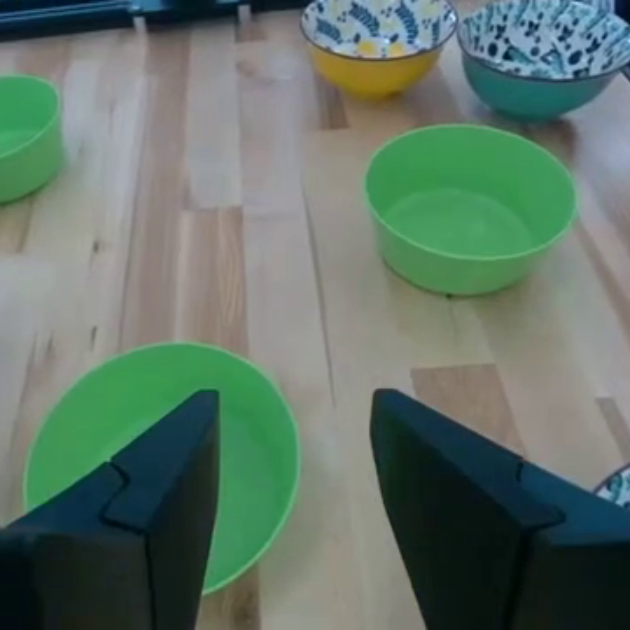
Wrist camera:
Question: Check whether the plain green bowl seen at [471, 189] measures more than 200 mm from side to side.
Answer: Nope.

